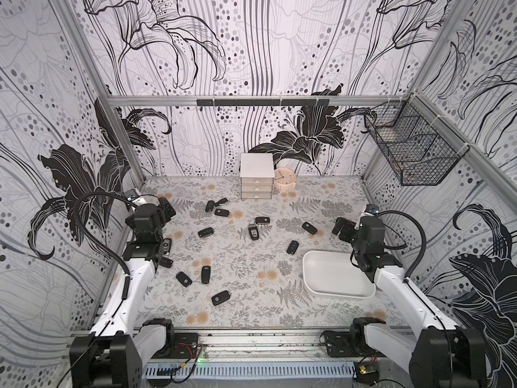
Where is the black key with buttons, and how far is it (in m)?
(209, 231), 1.019 m
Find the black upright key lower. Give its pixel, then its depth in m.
(205, 270), 0.903 m
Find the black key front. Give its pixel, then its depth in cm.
(219, 298), 83.4 cm
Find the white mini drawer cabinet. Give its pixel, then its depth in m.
(257, 169), 1.069 m
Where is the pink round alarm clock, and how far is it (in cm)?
(284, 177), 119.8 cm
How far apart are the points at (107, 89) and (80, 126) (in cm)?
20.4
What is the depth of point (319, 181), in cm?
121.9
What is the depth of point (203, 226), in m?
1.044
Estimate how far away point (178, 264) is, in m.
0.939
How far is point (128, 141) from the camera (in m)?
1.084
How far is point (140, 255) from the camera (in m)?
0.558
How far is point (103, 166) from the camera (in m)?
0.936
